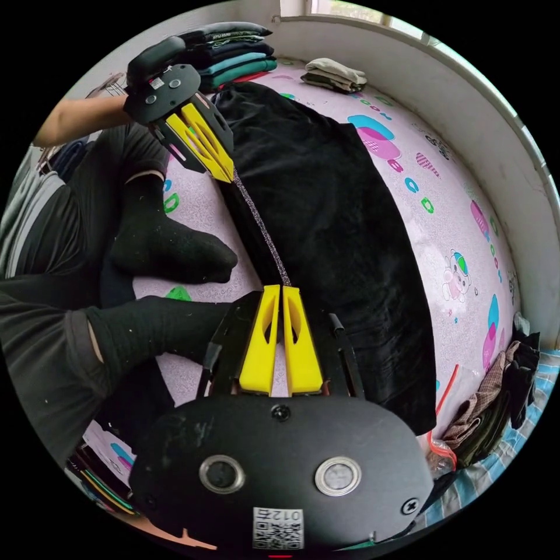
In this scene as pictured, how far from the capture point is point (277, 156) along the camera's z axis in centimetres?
31.3

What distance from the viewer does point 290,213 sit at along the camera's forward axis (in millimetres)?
291

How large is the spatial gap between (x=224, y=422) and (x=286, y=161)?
0.423m

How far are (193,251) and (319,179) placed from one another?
0.286 meters

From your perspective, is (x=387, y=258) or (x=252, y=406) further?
(x=387, y=258)

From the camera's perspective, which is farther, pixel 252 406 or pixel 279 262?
pixel 279 262

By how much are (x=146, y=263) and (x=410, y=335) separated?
1.671 feet

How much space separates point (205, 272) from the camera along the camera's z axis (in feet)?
0.802

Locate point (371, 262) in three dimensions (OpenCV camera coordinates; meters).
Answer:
(0.164, -0.042, 0.275)

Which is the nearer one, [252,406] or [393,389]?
[252,406]

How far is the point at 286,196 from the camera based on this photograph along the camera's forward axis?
296mm

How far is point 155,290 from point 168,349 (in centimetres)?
13.7

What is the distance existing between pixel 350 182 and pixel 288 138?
0.662 ft

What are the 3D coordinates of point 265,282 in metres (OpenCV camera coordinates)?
(-0.029, -0.006, 0.280)

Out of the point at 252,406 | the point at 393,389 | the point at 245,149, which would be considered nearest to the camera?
the point at 252,406

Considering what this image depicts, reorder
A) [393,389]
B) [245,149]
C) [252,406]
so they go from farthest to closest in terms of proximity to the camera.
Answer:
[245,149]
[393,389]
[252,406]

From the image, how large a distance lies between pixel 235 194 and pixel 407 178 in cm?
47.0

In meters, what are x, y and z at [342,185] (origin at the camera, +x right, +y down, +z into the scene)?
(0.129, -0.215, 0.302)

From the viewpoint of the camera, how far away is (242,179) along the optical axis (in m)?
0.298

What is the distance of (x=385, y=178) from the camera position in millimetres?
322

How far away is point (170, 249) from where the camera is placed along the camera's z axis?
0.713ft

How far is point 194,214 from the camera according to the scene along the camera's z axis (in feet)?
0.971

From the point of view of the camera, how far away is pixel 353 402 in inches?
1.82
